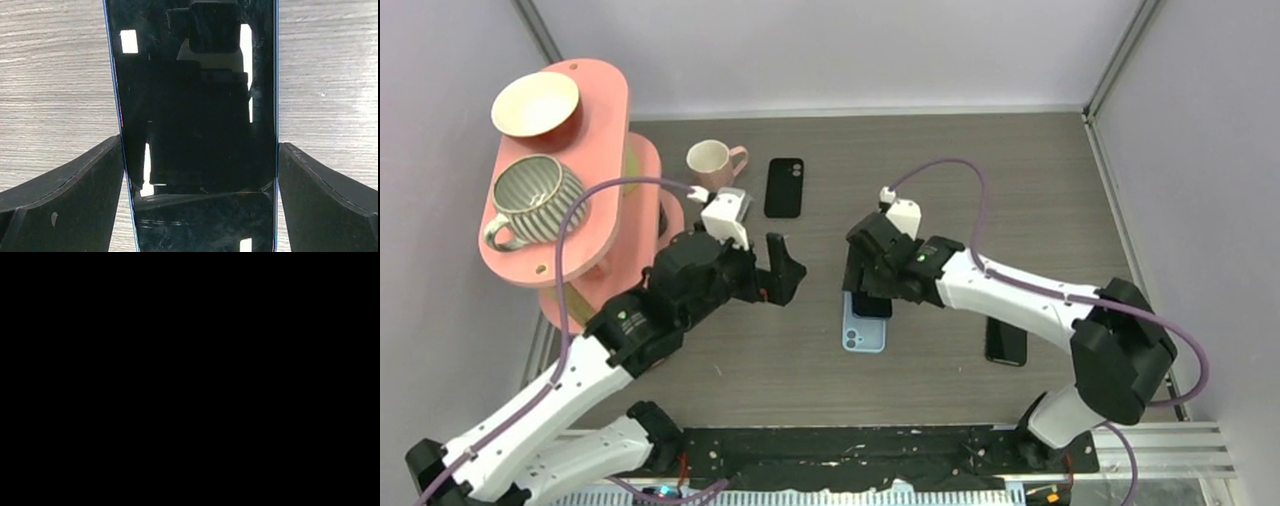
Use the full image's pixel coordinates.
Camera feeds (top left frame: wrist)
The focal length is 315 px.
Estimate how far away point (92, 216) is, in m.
0.106
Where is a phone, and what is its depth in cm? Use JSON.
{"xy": [190, 82], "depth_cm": 13.2}
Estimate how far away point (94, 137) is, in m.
0.256
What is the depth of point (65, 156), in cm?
26.7
